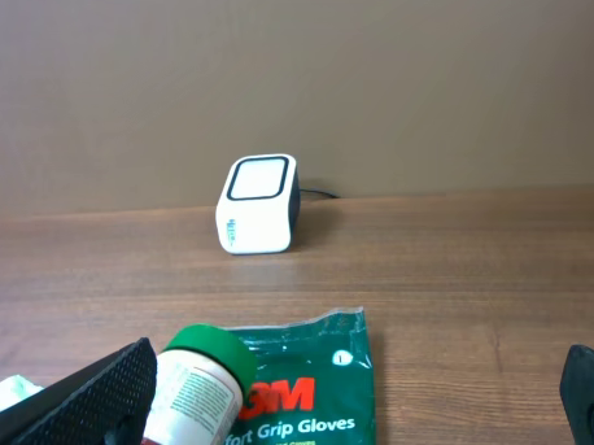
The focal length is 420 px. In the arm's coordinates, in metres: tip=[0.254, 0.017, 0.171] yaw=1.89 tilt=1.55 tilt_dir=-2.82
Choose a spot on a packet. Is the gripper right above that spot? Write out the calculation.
Packet: pixel (309, 404)
Where the gripper would land: below the picture
Gap right in the picture ≈ -0.051 m
Gap up in the picture ≈ 0.134 m
Picture right, in the arm's axes = (cos(yaw), sin(yaw)) = (cos(1.89), sin(1.89)) = (-0.314, 0.949)
Picture up, in the arm's axes = (-sin(yaw), cos(yaw)) = (-0.949, -0.314)
Move = gap right * picture right + gap up * picture up = -0.051 * (-0.314, 0.949) + 0.134 * (-0.949, -0.314) = (-0.111, -0.090) m
Target = tip + move = (0.254, 0.017) + (-0.111, -0.090) = (0.143, -0.073) m
Length of the move = sqrt((-0.111)^2 + (-0.090)^2) = 0.143 m
Lined up (within 0.02 m)? 0.143 >= 0.02, so no
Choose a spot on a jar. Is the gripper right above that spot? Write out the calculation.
Jar: pixel (205, 375)
Where the gripper would land: below the picture
Gap right in the picture ≈ -0.110 m
Gap up in the picture ≈ 0.123 m
Picture right, in the arm's axes = (cos(yaw), sin(yaw)) = (cos(1.89), sin(1.89)) = (-0.314, 0.949)
Picture up, in the arm's axes = (-sin(yaw), cos(yaw)) = (-0.949, -0.314)
Move = gap right * picture right + gap up * picture up = -0.110 * (-0.314, 0.949) + 0.123 * (-0.949, -0.314) = (-0.082, -0.143) m
Target = tip + move = (0.254, 0.017) + (-0.082, -0.143) = (0.172, -0.126) m
Length of the move = sqrt((-0.082)^2 + (-0.143)^2) = 0.165 m
Lined up (within 0.02 m)? 0.165 >= 0.02, so no
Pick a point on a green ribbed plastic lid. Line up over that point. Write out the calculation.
Green ribbed plastic lid: pixel (202, 339)
Where the gripper would land: below the picture
Gap right in the picture ≈ -0.116 m
Gap up in the picture ≈ 0.145 m
Picture right, in the arm's axes = (cos(yaw), sin(yaw)) = (cos(1.89), sin(1.89)) = (-0.314, 0.949)
Picture up, in the arm's axes = (-sin(yaw), cos(yaw)) = (-0.949, -0.314)
Move = gap right * picture right + gap up * picture up = -0.116 * (-0.314, 0.949) + 0.145 * (-0.949, -0.314) = (-0.101, -0.156) m
Target = tip + move = (0.254, 0.017) + (-0.101, -0.156) = (0.153, -0.139) m
Length of the move = sqrt((-0.101)^2 + (-0.156)^2) = 0.186 m
Already lined up (within 0.02 m)? 0.186 >= 0.02, so no
